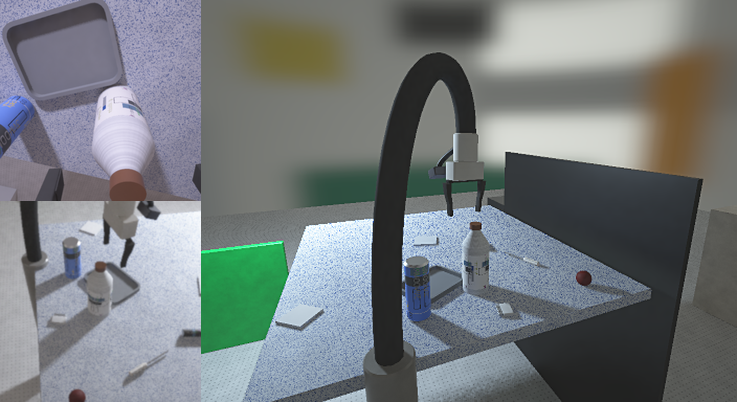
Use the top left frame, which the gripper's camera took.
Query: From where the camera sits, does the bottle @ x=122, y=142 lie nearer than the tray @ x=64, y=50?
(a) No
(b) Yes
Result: b
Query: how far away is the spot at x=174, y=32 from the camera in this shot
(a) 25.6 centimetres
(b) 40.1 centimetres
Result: a
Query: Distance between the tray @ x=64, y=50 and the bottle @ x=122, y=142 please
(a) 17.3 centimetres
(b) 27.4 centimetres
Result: a
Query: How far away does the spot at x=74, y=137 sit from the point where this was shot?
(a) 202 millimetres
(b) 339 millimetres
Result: b
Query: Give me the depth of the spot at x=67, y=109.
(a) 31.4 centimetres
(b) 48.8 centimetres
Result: a
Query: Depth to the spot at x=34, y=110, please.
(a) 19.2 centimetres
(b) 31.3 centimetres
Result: b
